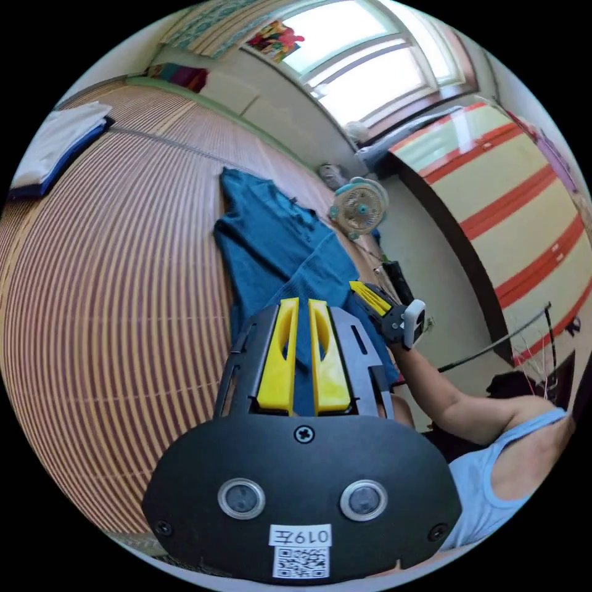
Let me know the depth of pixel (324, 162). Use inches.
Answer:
57.8 in.
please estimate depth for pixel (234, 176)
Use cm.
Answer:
36.2 cm.
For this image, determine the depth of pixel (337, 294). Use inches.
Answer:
20.4 in.
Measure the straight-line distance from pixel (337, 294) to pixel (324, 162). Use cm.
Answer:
171.5 cm.
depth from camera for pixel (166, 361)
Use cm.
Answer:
15.4 cm.
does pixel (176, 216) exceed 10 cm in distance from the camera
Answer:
Yes.
